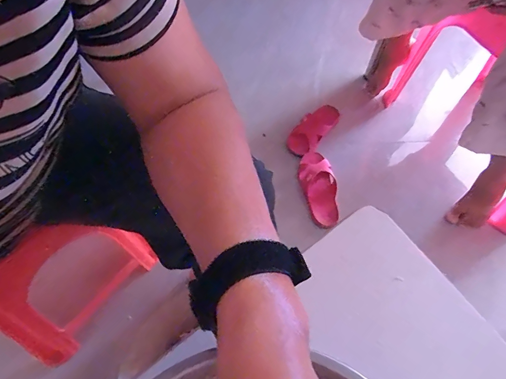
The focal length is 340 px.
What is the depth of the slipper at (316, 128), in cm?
98.4
